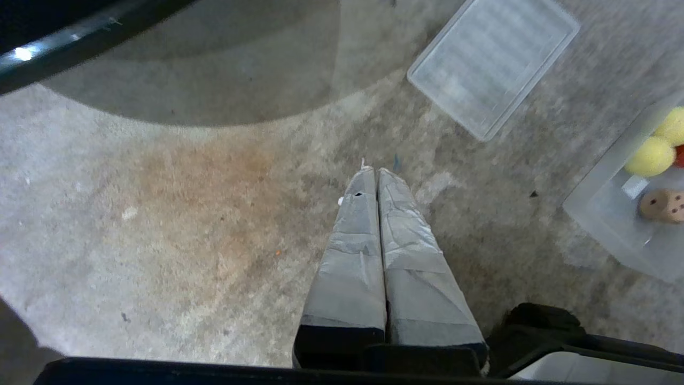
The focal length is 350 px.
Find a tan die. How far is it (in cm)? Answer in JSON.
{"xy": [662, 206], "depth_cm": 56.1}
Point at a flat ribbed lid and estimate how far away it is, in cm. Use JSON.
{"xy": [495, 64], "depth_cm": 60.0}
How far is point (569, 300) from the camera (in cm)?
59.7
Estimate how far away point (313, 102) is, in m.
0.590
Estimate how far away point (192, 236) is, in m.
0.578
